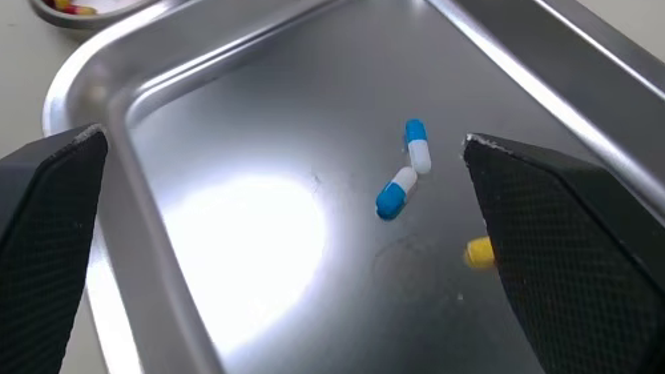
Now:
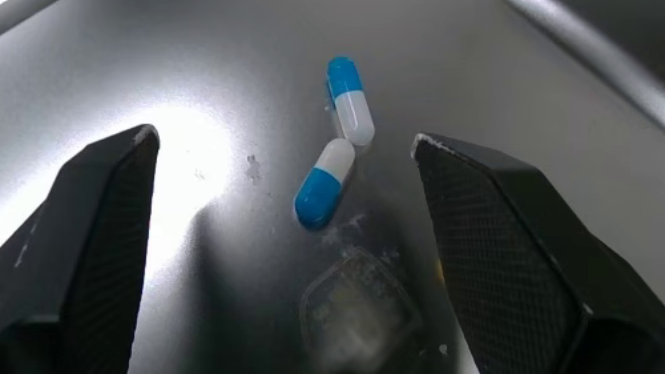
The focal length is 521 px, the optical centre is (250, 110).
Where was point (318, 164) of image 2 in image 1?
[392, 180]
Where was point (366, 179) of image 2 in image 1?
[423, 196]
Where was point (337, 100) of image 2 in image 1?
[409, 145]
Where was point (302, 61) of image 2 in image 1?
[390, 122]
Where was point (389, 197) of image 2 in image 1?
[436, 209]
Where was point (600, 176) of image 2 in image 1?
hidden
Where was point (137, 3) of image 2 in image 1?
[287, 75]
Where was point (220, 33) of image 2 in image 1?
[338, 100]
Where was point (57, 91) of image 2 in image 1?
[234, 123]
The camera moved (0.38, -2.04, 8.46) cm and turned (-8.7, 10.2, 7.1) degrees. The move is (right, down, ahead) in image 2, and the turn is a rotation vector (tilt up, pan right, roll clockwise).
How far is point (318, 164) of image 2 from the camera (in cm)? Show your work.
In image 1: (392, 180)
Lens distortion: small
Without the rotation = (392, 180) rotated by (8.7, -10.2, -7.1) degrees = (298, 88)
Disparity in y = 88 − 164 = -76 px
Pixels from centre = 88 − 110 = -22 px
Depth = (focal length × move down − pixels from centre × move ahead) / disparity = (521 × (-2.04) − (-22) × 8.46) / (-76) = (-1062.84 − (-186.12)) / (-76) = -876.72 / (-76) = 11.5 cm
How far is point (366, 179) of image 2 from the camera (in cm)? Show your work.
In image 1: (423, 196)
Lens distortion: small
Without the rotation = (423, 196) rotated by (8.7, -10.2, -7.1) degrees = (328, 99)
Disparity in y = 99 − 179 = -80 px
Pixels from centre = 99 − 110 = -11 px
Depth = (focal length × move down − pixels from centre × move ahead) / disparity = (521 × (-2.04) − (-11) × 8.46) / (-80) = (-1062.84 − (-93.06)) / (-80) = -969.78 / (-80) = 12.1 cm
